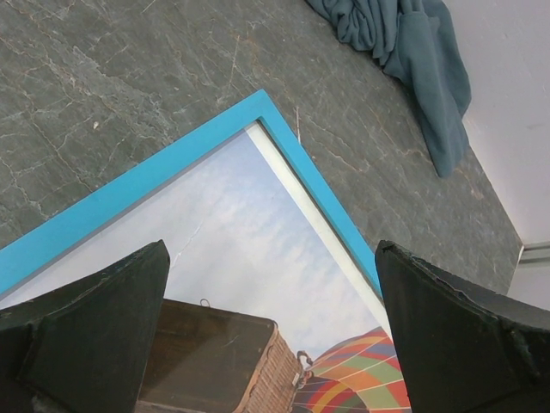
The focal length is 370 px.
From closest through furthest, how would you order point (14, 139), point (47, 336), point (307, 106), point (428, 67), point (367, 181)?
1. point (47, 336)
2. point (14, 139)
3. point (307, 106)
4. point (367, 181)
5. point (428, 67)

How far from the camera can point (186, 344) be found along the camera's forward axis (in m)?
0.258

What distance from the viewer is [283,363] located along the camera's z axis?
0.299m

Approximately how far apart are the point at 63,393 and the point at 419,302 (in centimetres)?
9.1

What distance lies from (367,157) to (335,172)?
59 millimetres

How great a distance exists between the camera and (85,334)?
8.5 cm

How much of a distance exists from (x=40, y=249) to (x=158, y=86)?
155 millimetres

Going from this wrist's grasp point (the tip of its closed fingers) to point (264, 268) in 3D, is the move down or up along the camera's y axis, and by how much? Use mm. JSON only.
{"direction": "down", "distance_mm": 34}

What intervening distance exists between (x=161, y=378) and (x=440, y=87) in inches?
17.77

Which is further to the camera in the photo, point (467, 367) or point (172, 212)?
point (172, 212)

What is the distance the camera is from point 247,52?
36.1 centimetres

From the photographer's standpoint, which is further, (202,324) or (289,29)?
(289,29)

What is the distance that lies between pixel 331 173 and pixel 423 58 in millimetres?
203

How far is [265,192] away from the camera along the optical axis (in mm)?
324

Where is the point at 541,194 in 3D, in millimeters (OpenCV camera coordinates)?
(423, -18, 584)

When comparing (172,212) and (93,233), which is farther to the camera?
(172,212)

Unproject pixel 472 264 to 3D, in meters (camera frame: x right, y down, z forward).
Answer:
(0.272, 0.080, 0.509)

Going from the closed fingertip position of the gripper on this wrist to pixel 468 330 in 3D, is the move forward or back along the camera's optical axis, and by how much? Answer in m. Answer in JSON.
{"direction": "back", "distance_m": 0.071}

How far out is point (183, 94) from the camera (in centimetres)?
31.0

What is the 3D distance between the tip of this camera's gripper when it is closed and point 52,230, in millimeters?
146

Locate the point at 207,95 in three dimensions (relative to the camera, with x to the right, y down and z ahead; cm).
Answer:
(-5.9, -9.6, 32.3)

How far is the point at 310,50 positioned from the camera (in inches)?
16.32

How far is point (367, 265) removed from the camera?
1.197ft

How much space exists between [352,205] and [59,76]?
287 millimetres

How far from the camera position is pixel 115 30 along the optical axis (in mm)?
288

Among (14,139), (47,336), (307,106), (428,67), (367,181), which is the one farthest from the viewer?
(428,67)

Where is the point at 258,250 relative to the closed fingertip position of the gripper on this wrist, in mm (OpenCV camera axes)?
(-12, 20, 160)
